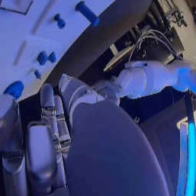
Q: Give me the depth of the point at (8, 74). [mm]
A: 162 millimetres
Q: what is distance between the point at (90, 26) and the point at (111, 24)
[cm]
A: 13.9 centimetres
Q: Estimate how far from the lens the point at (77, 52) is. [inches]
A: 15.5 inches
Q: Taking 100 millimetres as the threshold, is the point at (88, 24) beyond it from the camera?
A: Yes
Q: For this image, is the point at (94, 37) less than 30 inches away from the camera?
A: Yes
